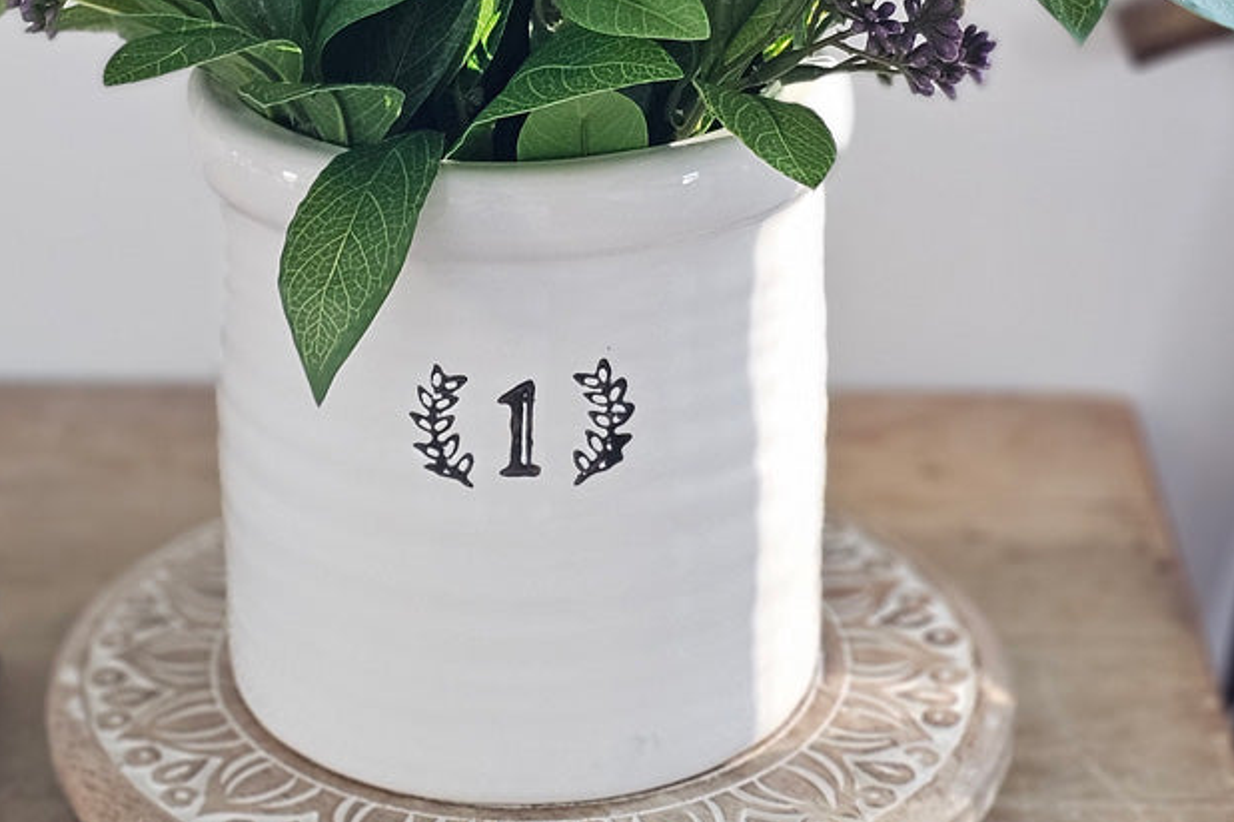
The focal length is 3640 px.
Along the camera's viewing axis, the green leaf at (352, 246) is 92.8 centimetres out.
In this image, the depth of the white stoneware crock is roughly 99.0 centimetres.
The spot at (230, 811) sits 104.5 centimetres from the camera.
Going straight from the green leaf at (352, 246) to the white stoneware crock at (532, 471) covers 10.0 centimetres.
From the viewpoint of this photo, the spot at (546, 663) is 101.3 centimetres away.
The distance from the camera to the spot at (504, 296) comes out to 97.4 centimetres.
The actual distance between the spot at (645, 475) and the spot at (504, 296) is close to 6.8 centimetres.
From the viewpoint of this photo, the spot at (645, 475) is 99.9 centimetres away.
